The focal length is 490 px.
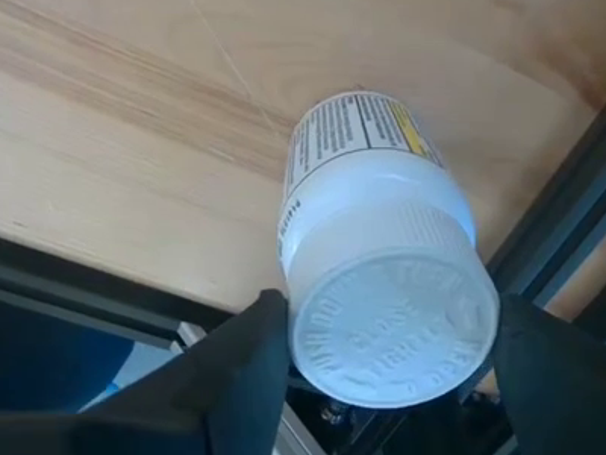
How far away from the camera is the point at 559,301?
0.188 m

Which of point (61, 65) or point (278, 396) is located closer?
point (278, 396)

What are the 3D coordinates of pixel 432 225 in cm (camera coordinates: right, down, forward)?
(2.4, 0.0, 9.1)

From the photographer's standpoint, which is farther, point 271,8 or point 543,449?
point 271,8

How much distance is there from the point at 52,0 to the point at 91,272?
97 mm

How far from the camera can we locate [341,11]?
0.144 m

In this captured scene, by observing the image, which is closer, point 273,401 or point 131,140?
point 273,401

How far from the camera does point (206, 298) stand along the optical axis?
0.204 metres

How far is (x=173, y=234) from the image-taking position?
0.616ft

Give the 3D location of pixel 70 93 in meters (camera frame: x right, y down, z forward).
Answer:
(-0.072, -0.042, 0.161)

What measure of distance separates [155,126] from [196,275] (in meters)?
0.061

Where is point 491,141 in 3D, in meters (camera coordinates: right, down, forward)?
(0.064, -0.029, 0.163)

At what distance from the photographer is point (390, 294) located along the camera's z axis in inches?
3.43

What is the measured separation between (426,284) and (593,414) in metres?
0.033

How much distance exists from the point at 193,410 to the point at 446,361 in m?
0.055

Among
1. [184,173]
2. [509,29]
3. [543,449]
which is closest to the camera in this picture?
[543,449]

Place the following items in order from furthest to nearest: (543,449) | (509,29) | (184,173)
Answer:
(184,173), (509,29), (543,449)

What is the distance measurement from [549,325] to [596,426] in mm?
19

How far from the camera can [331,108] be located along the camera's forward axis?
0.146m

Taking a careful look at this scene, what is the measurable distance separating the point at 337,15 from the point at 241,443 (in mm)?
121

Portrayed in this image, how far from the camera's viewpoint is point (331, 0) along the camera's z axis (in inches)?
5.62

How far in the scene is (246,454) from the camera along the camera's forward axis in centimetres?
7.1

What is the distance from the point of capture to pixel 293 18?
0.480ft
